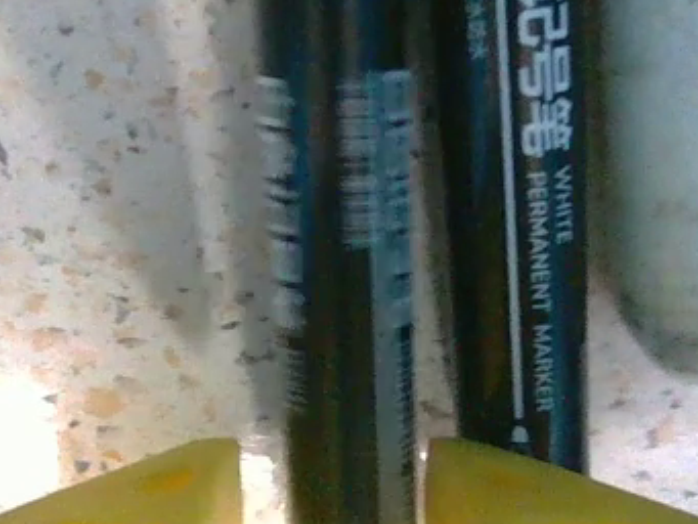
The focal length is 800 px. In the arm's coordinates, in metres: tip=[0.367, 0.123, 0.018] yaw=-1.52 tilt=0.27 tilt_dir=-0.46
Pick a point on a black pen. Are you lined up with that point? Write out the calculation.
Black pen: at (320, 193)
Spot straight below the gripper: (334, 479)
Error right in the image ~ -0.002 m
Error up in the image ~ 0.036 m
Image right, in the arm's axes = (cos(yaw), sin(yaw)) = (cos(-1.52), sin(-1.52)) = (0.051, -0.999)
Image up, in the arm's axes = (-sin(yaw), cos(yaw)) = (0.999, 0.051)
Move = error right * image right + error up * image up = -0.002 * (0.051, -0.999) + 0.036 * (0.999, 0.051) = (0.036, 0.004) m
Goal = tip + move = (0.367, 0.123) + (0.036, 0.004) = (0.403, 0.127) m
Length of the move = sqrt(0.036**2 + 0.004**2) = 0.036 m
Lined up (within 0.02 m)? 0.036 >= 0.02, so no
